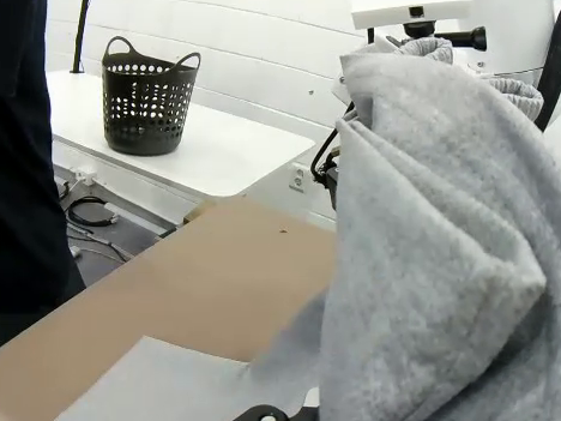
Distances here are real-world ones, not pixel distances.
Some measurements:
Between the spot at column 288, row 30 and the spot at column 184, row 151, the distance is 3.0 feet.
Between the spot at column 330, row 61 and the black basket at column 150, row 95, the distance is 3.1 feet.
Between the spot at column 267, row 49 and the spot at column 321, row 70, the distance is 0.8 feet.
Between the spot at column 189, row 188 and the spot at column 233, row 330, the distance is 1.4 feet.
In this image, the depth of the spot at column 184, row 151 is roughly 3.4 feet.
